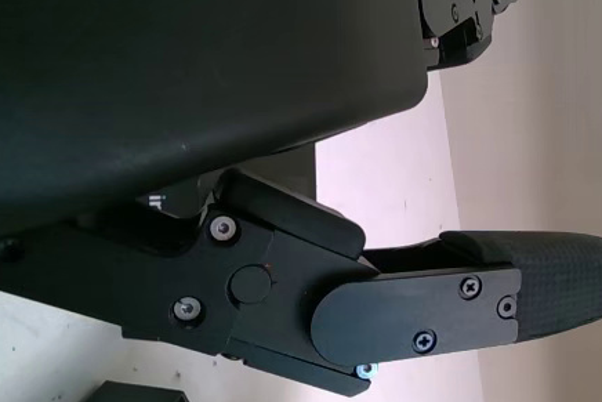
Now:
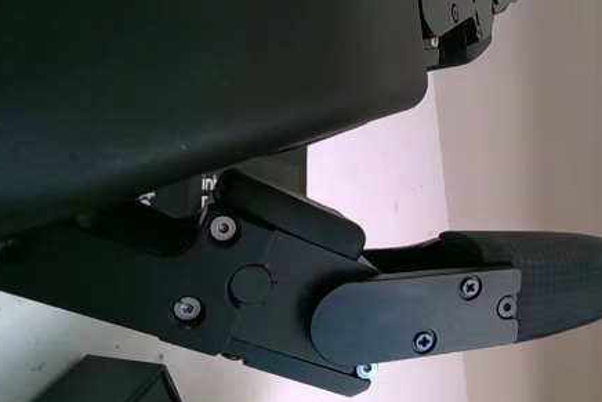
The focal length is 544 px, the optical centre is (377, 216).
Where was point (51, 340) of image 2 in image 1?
[70, 368]
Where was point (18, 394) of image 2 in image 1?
out of view
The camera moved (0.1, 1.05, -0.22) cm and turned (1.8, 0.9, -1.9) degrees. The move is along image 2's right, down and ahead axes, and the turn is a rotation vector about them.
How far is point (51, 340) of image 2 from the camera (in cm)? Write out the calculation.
Match in image 1: (70, 368)
Lens distortion: small
Corrected for the turn = (70, 368) rotated by (-1.8, -0.9, 1.9) degrees = (50, 377)
Disparity in y = 377 - 340 = 37 px
Pixels from centre = 377 - 216 = 161 px
Depth = (focal length * move down - pixels from centre * move ahead) / disparity = (544 * 1.05 - 161 * (-0.22)) / 37 = (571.2 - (-35.42)) / 37 = 606.62 / 37 = 16.4 cm
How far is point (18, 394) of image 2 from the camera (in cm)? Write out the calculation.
Match in image 1: out of view, so can't triangulate
Depth ≈ 14.8 cm
